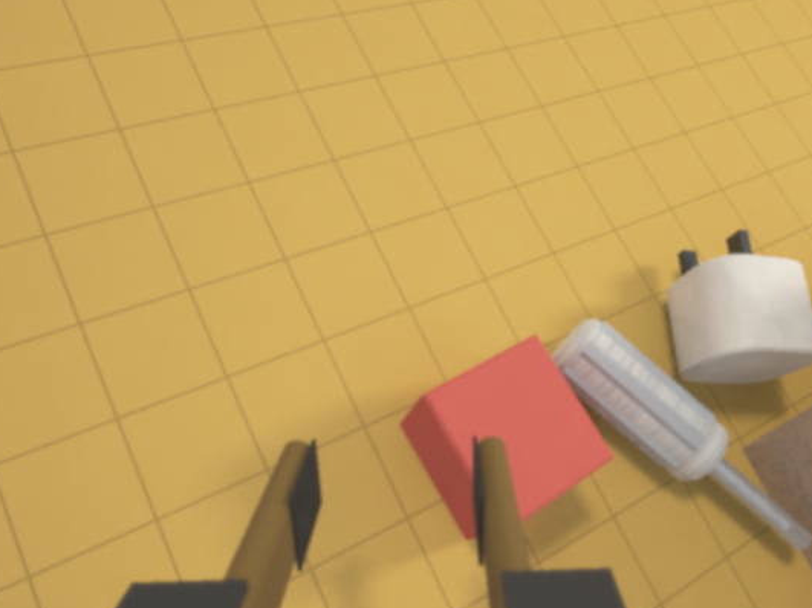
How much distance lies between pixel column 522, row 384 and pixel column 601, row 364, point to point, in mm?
41
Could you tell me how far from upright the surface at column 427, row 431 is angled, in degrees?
0
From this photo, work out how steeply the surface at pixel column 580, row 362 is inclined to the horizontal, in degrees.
53
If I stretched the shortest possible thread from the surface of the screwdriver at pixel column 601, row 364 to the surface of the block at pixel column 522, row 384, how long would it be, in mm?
14
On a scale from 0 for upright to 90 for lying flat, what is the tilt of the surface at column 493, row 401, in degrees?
90
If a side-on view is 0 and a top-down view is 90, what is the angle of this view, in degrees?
64
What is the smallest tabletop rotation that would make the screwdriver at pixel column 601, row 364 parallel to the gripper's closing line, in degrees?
40
